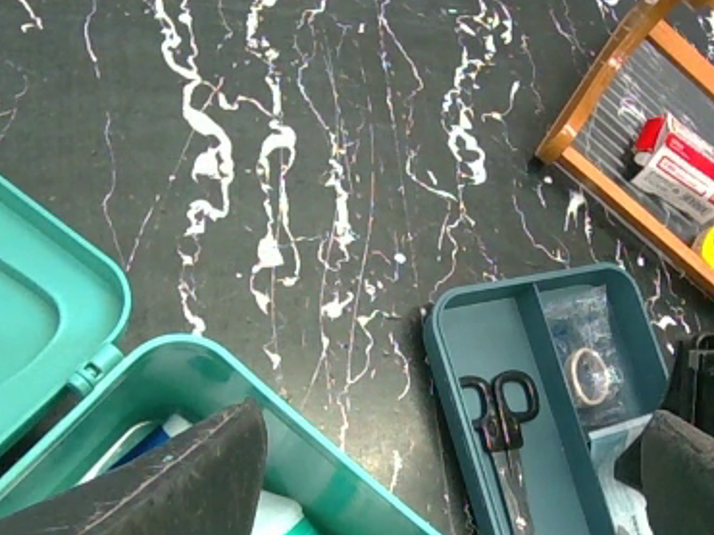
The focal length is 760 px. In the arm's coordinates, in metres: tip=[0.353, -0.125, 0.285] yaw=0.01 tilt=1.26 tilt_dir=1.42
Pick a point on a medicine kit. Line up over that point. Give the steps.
Medicine kit: pixel (360, 495)
Going straight down, the gripper lands at: (217, 533)
Error right in the picture ~ 0.037 m
Error up in the picture ~ 0.009 m
Picture right, in the arm's axes = (cos(yaw), sin(yaw)) = (cos(0.01), sin(0.01)) = (1.000, 0.010)
Picture up, in the arm's axes = (-sin(yaw), cos(yaw)) = (-0.010, 1.000)
Move = error right * picture right + error up * picture up = 0.037 * (1.000, 0.010) + 0.009 * (-0.010, 1.000) = (0.037, 0.009) m
Target = tip + move = (0.353, -0.125) + (0.037, 0.009) = (0.390, -0.116) m
Distance to move = sqrt(0.037**2 + 0.009**2) = 0.038 m
Lined up to begin with (within 0.02 m)? 0.038 >= 0.02, so no
